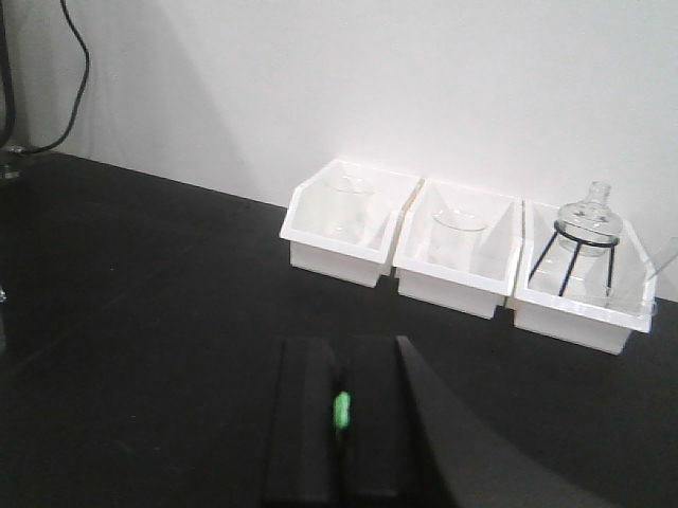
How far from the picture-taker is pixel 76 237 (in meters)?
0.767

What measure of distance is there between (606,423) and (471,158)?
0.437 metres

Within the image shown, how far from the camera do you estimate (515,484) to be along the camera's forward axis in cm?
6.8

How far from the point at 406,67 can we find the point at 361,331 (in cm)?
42.6

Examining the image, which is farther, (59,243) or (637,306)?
(59,243)

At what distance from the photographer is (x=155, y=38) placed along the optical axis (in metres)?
0.929

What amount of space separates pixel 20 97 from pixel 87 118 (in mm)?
157

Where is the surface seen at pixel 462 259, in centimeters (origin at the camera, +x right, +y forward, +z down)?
(17.9, 75.2, 3.4)

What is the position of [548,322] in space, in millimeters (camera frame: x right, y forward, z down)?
(267, 669, 110)

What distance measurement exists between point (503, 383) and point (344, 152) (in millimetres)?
473

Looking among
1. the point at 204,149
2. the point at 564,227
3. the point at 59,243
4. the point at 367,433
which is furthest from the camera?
the point at 204,149

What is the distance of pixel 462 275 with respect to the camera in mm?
672

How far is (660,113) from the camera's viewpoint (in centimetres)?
73.5

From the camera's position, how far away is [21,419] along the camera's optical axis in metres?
0.460

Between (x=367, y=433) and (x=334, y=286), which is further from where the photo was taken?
(x=334, y=286)

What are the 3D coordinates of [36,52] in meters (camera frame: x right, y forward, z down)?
(-0.577, 1.013, -0.353)

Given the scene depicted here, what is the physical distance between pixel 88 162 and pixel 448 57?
72.2 cm

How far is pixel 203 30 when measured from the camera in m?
0.896

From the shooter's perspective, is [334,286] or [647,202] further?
[647,202]

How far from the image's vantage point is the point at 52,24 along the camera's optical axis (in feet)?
3.219

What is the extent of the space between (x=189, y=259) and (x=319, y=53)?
390 mm

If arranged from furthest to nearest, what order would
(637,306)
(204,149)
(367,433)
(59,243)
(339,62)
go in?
(204,149)
(339,62)
(59,243)
(637,306)
(367,433)

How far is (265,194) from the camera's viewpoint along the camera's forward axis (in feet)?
3.205
